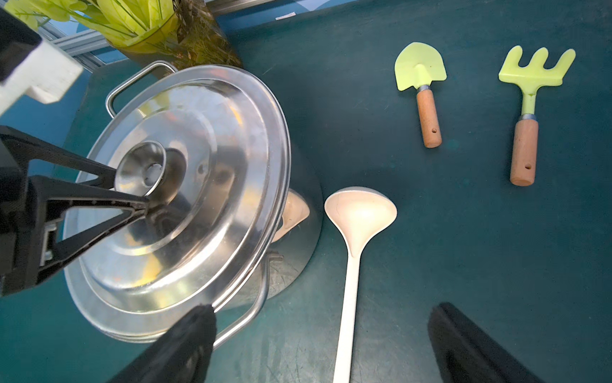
point (544, 222) distance from viewpoint: 27.7 centimeters.
lens-to-point (103, 74) distance: 69.4 centimeters.
estimated 3D distance, point (258, 205) to point (441, 88): 34.4 centimeters.
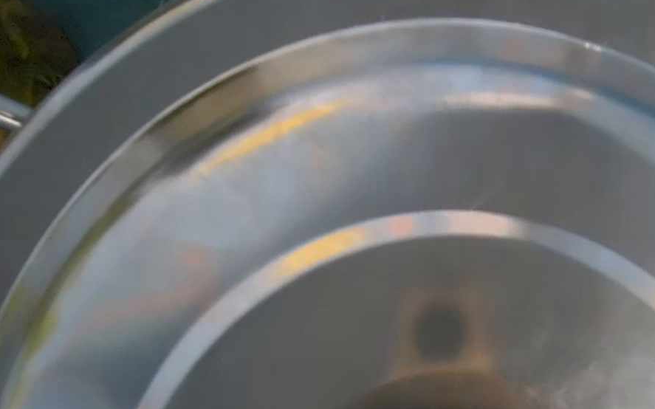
point (83, 335) distance from viewpoint: 12.7 centimeters.
lens-to-point (653, 378) distance: 9.5 centimeters.
estimated 3D distance, point (653, 378) to point (140, 401): 11.7 centimeters.
